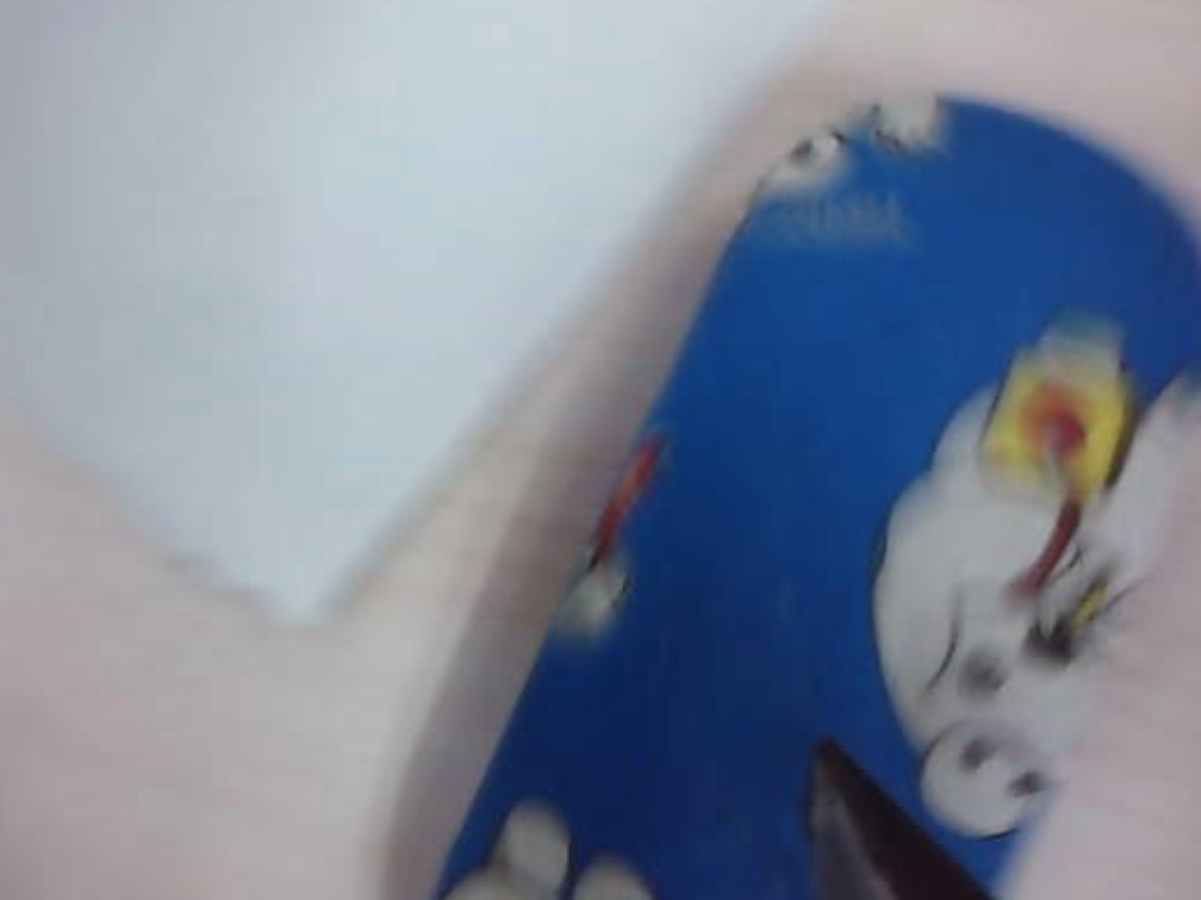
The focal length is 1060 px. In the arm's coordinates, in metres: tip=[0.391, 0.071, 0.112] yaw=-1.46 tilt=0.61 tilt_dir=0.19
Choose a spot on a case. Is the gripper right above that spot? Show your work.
Case: at (845, 551)
Where the gripper would land: (464, 591)
Offset right in the image ≈ 0.051 m
Offset up in the image ≈ 0.013 m
Image right, in the arm's axes = (cos(yaw), sin(yaw)) = (cos(-1.46), sin(-1.46)) = (0.111, -0.994)
Image up, in the arm's axes = (-sin(yaw), cos(yaw)) = (0.994, 0.111)
Move = offset right · image right + offset up · image up = 0.051 · (0.111, -0.994) + 0.013 · (0.994, 0.111) = (0.019, -0.049) m
Goal = tip + move = (0.391, 0.071) + (0.019, -0.049) = (0.410, 0.022) m
Length of the move = √(0.019² + (-0.049)²) = 0.053 m
Lined up (within 0.02 m)? 0.053 ≥ 0.02, so no
